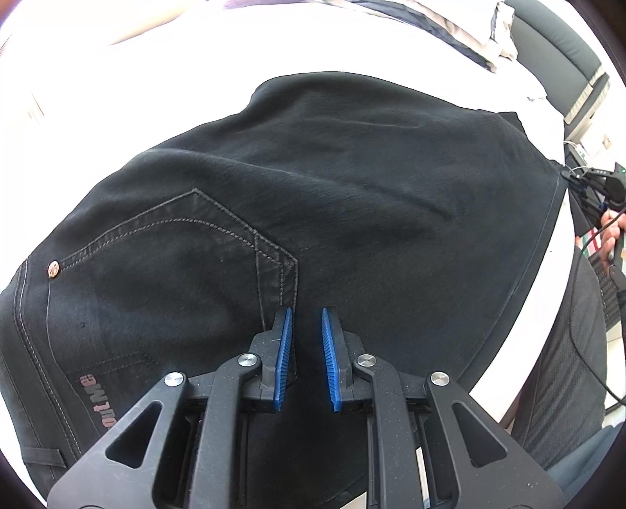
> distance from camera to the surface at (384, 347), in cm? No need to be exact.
13cm
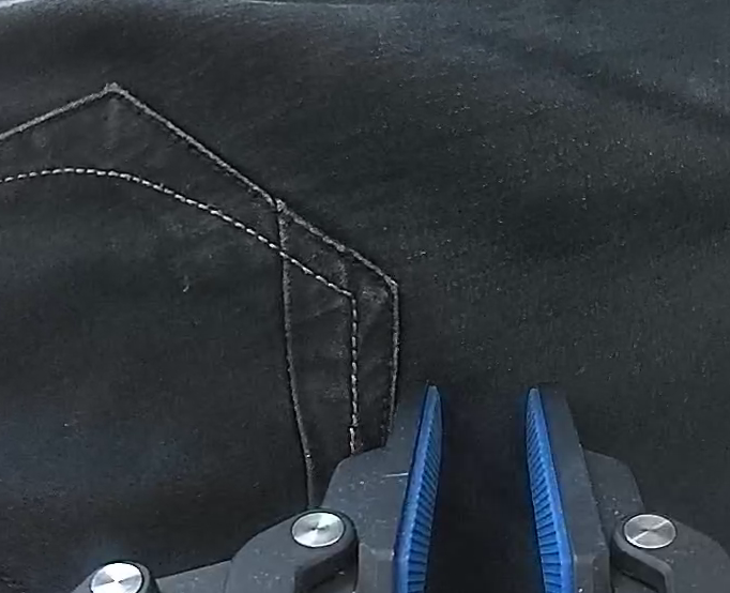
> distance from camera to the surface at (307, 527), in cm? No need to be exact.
8cm
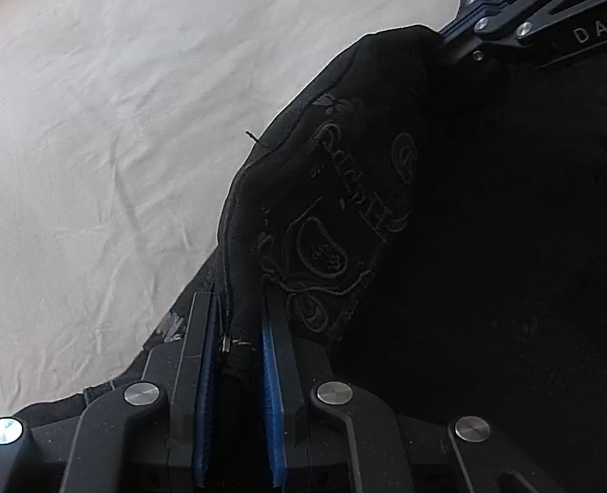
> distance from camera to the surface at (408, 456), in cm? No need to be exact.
7cm
